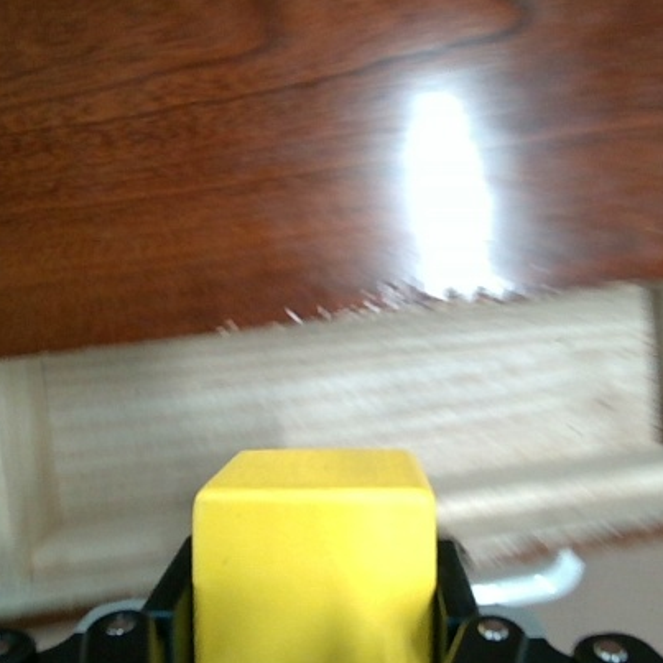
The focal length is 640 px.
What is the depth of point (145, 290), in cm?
20.2
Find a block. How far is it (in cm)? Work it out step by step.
Pixel: (315, 543)
Edges: (194, 588), (433, 588)
Size in the image = 433 − 194 = 239 px
Real size ≈ 4.8 cm
Depth = focal length × real size / size in the image = 640 × 4.8 / 239 = 12.9 cm
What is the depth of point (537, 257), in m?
0.21
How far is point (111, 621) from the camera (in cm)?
11.6
